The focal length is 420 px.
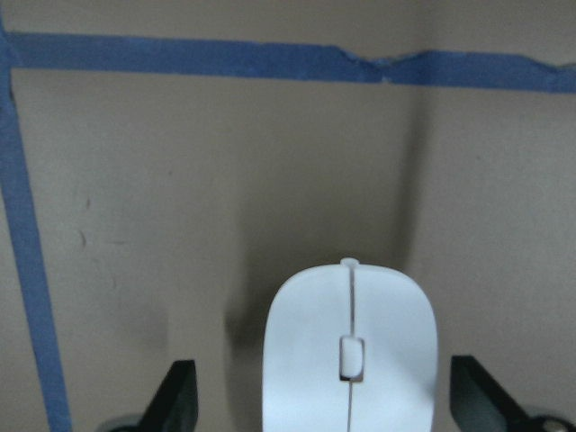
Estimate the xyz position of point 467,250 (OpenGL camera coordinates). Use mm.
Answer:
(61, -11, -143)

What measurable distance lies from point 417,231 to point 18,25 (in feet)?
0.452

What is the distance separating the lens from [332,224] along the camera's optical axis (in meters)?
0.141

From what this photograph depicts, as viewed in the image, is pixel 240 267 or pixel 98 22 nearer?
pixel 98 22

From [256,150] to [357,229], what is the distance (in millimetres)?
43

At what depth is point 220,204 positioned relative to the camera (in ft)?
0.456

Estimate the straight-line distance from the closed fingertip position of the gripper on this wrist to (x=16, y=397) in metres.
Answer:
0.124

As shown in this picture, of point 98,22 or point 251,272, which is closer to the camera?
point 98,22

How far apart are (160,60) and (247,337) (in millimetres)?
100

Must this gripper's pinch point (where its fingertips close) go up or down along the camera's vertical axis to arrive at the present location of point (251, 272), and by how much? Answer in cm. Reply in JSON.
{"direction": "up", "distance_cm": 3.8}

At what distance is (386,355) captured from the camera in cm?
13.0

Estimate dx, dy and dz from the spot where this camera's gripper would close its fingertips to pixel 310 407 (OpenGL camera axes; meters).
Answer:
(-0.005, -0.003, 0.026)

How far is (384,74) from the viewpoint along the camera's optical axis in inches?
4.89

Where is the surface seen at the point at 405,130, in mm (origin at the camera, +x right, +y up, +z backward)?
(36, 27, -130)

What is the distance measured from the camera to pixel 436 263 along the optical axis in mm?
145

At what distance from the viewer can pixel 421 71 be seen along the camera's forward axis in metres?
0.124

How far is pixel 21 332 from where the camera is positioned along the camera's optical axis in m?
0.157

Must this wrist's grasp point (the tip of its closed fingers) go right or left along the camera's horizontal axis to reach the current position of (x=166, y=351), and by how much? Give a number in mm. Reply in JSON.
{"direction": "left", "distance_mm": 59}

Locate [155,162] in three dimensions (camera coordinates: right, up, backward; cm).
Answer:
(-4.3, 1.8, -13.4)

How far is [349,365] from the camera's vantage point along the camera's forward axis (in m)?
0.131

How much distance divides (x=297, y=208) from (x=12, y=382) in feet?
0.443

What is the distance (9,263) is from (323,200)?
0.370 feet

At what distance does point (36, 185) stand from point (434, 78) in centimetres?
13.1

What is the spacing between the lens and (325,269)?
13.2 cm
